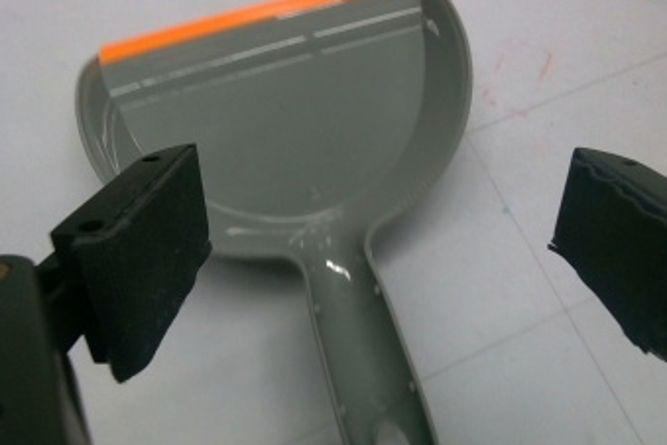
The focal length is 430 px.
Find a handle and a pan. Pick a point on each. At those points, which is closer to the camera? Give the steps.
Handle: at (372, 381), depth ≈ 14.1 cm
Pan: at (311, 85), depth ≈ 21.4 cm
Depths: 14.1 < 21.4
Answer: handle
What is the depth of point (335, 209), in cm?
19.2
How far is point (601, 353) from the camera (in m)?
0.171
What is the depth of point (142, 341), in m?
0.071
